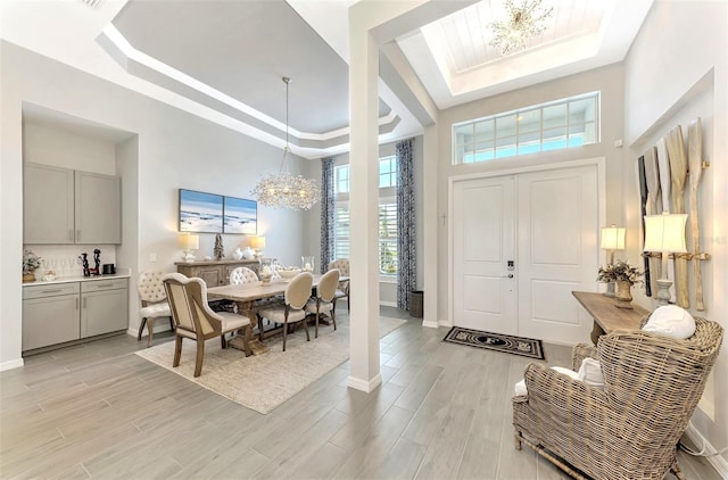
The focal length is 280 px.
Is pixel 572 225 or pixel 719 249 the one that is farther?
pixel 572 225

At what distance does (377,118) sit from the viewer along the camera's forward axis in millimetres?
2682

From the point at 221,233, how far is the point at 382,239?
3.23 meters

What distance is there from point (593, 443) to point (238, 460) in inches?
80.9

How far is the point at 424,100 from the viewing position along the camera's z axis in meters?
3.90

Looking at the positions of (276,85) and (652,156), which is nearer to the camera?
(652,156)

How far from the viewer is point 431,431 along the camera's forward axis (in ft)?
6.51

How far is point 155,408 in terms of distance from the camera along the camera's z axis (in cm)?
227

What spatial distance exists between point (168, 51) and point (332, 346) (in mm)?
4429

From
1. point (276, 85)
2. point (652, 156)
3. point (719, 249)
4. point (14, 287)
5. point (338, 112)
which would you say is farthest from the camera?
point (338, 112)

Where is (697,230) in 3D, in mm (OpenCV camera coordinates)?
(2300, -67, 1903)

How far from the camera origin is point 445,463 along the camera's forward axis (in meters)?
1.70

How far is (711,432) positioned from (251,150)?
22.0ft

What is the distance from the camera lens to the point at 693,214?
75.4 inches

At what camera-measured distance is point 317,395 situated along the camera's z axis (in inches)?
97.0

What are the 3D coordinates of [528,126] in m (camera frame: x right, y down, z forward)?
(2.33, -1.61, 3.92)

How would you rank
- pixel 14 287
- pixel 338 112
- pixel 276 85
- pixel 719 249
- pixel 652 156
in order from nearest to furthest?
pixel 719 249 → pixel 652 156 → pixel 14 287 → pixel 276 85 → pixel 338 112

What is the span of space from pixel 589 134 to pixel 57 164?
7.21 m

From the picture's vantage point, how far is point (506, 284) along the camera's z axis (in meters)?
4.03

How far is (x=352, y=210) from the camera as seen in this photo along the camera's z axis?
2.63 meters

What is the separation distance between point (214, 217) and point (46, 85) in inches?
97.7

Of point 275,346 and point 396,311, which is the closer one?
point 275,346

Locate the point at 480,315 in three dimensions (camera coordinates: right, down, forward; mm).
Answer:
(1779, 1154, 4215)
